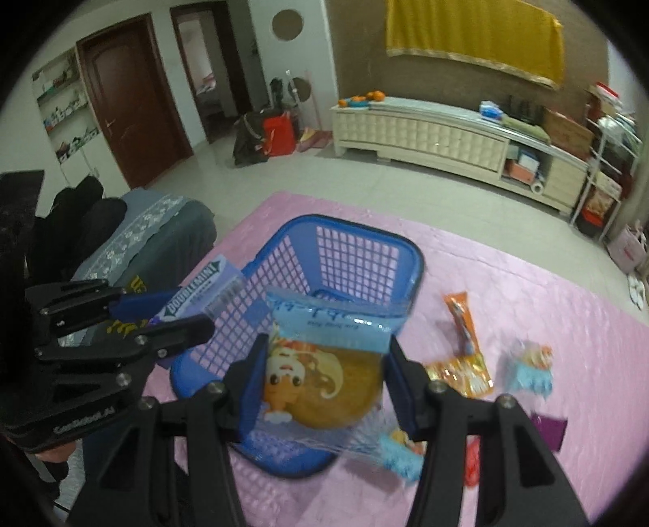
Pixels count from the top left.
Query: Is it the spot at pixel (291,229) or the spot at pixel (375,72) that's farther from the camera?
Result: spot at pixel (375,72)
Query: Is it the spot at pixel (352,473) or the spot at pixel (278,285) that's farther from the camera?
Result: spot at pixel (278,285)
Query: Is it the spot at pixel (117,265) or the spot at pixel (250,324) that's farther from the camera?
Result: spot at pixel (117,265)
